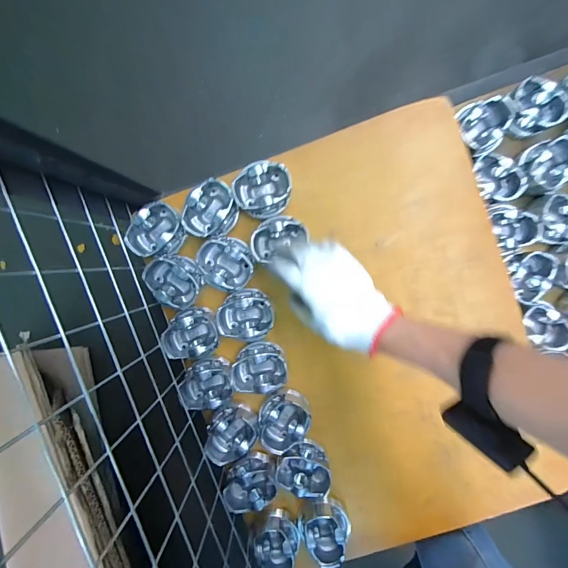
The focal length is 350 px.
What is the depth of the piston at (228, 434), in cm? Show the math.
Opposite edges: (231, 403), (231, 463)
Actual size ≈ 9.3 cm
Size in pixels = 463 − 403 = 60 px
Depth = focal length × actual size ÷ size in pixels = 350 × 9.3 ÷ 60 = 54.3 cm
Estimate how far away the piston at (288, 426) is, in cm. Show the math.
Opposite edges: (281, 389), (281, 455)
Actual size ≈ 10.3 cm
Size in pixels = 455 − 389 = 66 px
Depth = focal length × actual size ÷ size in pixels = 350 × 10.3 ÷ 66 = 54.6 cm
